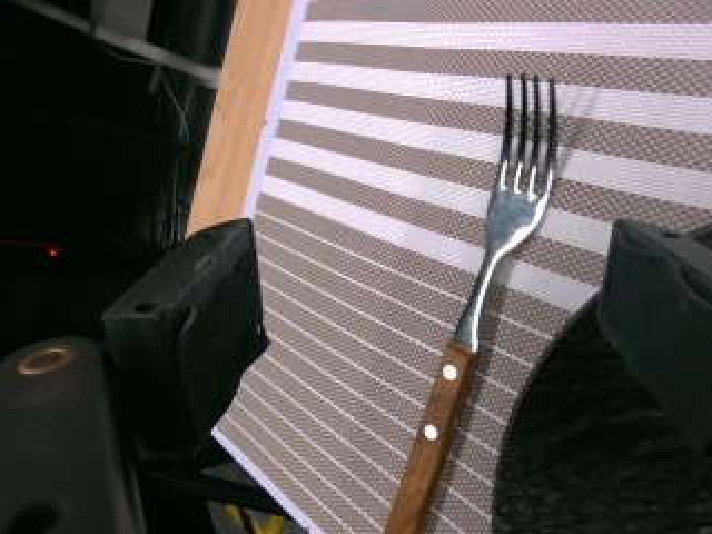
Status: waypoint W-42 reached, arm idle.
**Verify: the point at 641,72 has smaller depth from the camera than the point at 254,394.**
yes

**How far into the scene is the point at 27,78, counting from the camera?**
146.2 centimeters

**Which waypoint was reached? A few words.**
Waypoint W-42

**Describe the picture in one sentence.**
A fork with a wooden handle lies on a striped placemat beside a dark round object, seen between two black gripper fingers.

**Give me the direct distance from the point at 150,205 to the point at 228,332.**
172.1 centimeters

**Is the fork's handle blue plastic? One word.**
No

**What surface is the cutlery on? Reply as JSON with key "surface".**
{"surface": "striped placemat"}

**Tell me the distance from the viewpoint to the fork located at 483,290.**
19.1 centimeters

